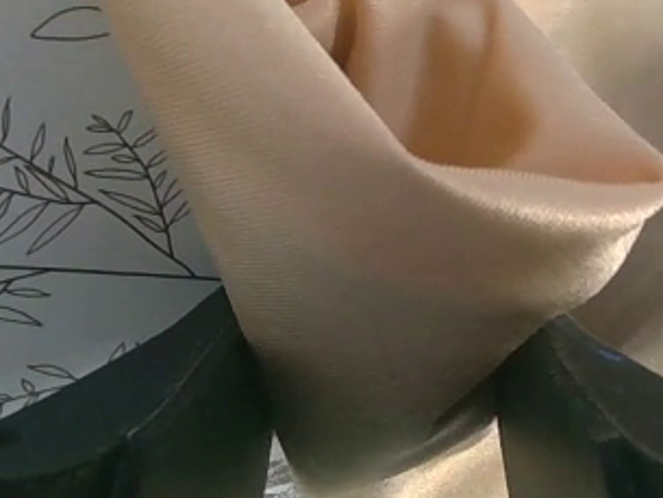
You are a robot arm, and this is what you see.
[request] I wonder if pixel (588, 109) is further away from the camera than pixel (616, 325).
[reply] No.
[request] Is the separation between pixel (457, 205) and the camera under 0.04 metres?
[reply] No.
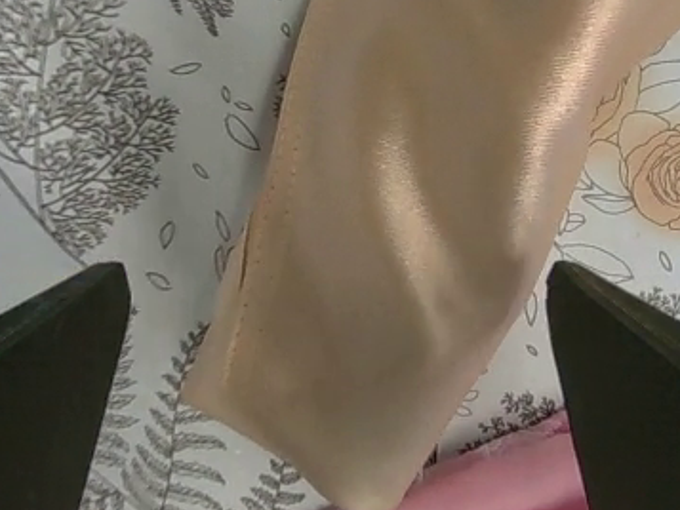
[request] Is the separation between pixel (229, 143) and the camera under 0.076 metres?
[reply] No.
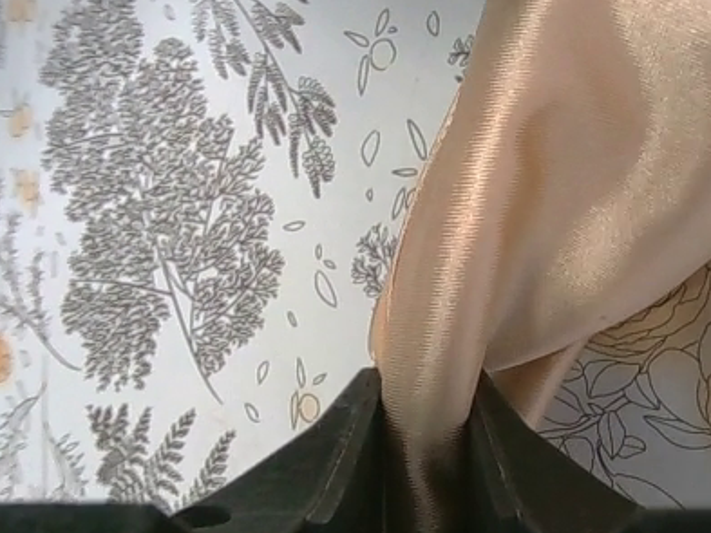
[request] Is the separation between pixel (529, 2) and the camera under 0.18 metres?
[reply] Yes.
